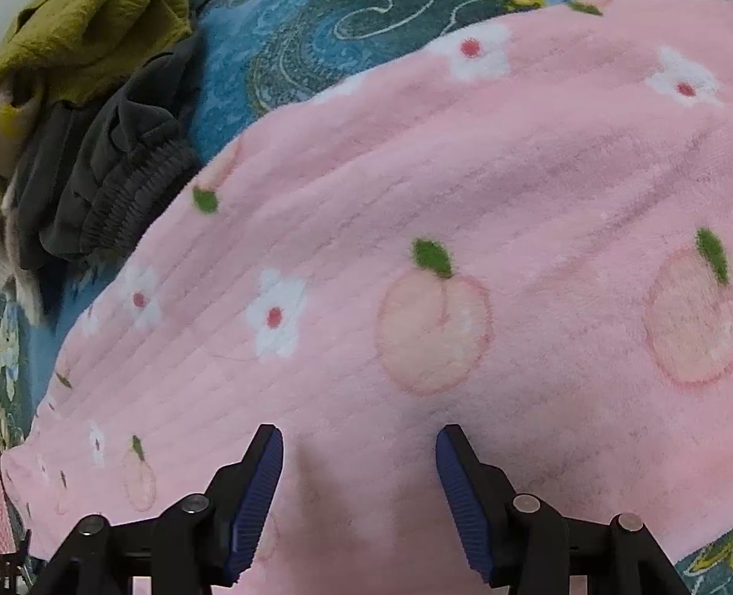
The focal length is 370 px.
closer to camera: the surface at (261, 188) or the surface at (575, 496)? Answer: The surface at (575, 496) sits closer.
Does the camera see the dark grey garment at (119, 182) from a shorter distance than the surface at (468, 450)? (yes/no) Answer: No.
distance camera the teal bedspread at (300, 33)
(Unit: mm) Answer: About 226 mm.
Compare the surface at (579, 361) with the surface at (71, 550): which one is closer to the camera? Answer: That would be the surface at (71, 550).
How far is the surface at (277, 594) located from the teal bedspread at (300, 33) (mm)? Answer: Roughly 352 mm in a straight line.
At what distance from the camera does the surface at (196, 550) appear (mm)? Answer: About 56 mm.
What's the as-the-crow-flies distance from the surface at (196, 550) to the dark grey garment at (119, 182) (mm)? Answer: Looks like 240 mm.
